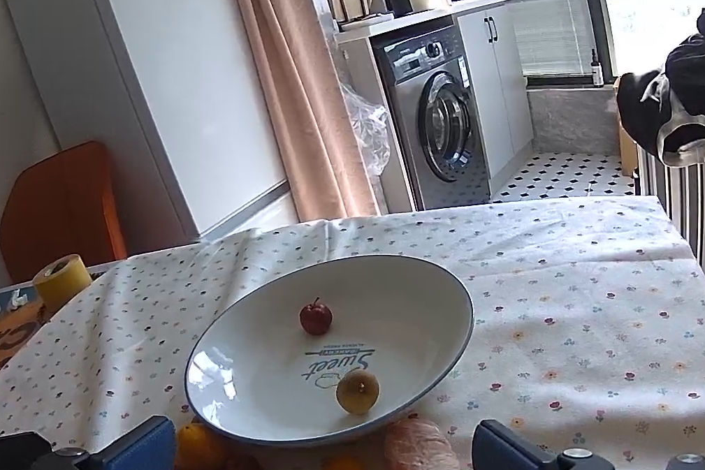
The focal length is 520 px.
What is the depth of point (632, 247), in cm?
40.2
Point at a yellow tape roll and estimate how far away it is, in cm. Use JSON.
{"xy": [63, 280], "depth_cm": 66.5}
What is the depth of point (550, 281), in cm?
39.8
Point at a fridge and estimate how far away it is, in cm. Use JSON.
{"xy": [125, 15], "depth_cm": 97.3}
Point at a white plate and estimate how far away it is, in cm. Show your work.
Position in the image: (261, 380)
Opposite edges: (190, 405), (469, 299)
Apparent size = sqrt((469 - 190)^2 + (405 - 299)^2) = 298 px
Physical size ≈ 20.4 cm
Distance = focal length * physical size / apparent size = 520 * 20.4 / 298 = 35.6 cm
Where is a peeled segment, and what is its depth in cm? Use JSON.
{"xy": [424, 466], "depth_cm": 26.5}
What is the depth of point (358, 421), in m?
0.327
